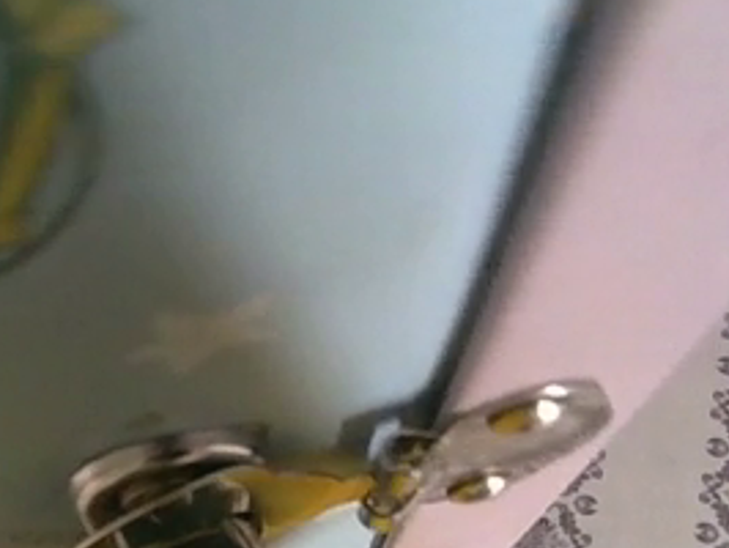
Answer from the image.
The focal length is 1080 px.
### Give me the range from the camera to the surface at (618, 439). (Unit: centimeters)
76.8 centimeters

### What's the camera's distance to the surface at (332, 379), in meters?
0.069 meters

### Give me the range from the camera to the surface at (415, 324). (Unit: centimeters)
6.5 centimeters

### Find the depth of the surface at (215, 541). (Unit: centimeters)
7.3 centimeters

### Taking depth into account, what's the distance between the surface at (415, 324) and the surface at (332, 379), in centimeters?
0.7 centimeters

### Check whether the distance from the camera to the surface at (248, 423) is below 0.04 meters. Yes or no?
no

